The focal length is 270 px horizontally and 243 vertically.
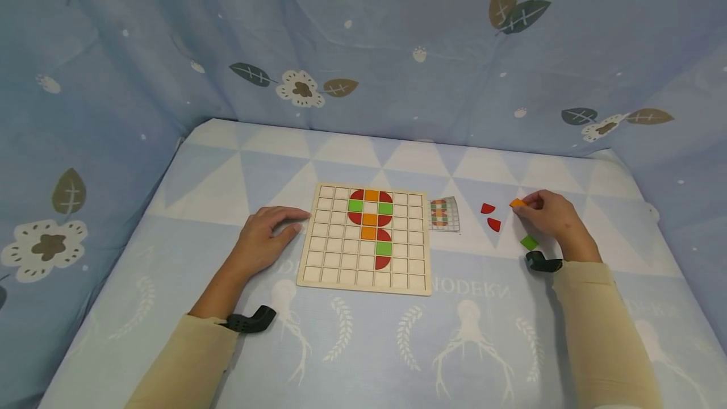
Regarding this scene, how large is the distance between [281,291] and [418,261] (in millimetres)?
237

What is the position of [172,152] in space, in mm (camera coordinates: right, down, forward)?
(-399, -119, 551)

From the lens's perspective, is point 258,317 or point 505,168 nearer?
point 258,317

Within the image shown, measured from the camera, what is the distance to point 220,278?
379mm

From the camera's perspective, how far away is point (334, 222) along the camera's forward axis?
497mm

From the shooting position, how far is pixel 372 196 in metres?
0.531

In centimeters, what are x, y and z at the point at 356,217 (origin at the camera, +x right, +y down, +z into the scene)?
(-1.9, 2.7, 50.5)

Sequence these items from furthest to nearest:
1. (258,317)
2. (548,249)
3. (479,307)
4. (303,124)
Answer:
(303,124) > (548,249) > (479,307) > (258,317)

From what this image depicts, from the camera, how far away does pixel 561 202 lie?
476 millimetres

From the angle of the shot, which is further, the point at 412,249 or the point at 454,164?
the point at 454,164

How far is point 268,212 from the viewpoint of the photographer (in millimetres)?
453

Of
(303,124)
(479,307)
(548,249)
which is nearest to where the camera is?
(479,307)

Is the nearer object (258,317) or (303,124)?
(258,317)

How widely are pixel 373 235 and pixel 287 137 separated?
0.984 ft

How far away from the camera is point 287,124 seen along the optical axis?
59.5cm

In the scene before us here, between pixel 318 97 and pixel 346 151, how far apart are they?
0.428 ft

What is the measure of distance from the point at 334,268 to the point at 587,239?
0.408 m

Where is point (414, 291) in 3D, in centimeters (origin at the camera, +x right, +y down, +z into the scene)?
(8.1, 16.0, 44.8)

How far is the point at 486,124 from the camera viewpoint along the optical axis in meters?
0.568

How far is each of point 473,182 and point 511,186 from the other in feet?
0.285

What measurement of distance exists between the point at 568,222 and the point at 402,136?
36.8cm

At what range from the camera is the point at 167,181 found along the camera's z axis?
515 millimetres

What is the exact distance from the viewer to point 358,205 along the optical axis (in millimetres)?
517
